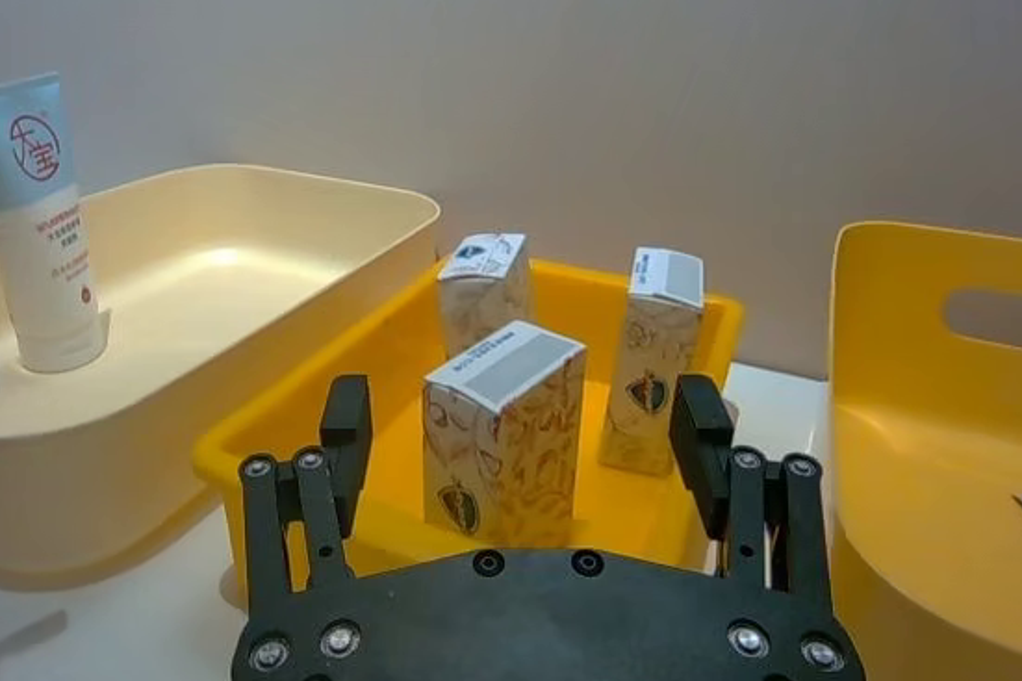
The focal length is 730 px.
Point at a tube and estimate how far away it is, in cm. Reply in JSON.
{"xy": [19, 130], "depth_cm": 40.6}
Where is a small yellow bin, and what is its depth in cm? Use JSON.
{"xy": [629, 513], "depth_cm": 34.3}
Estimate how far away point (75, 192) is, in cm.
44.7
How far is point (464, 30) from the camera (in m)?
0.49
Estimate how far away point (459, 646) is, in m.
0.11
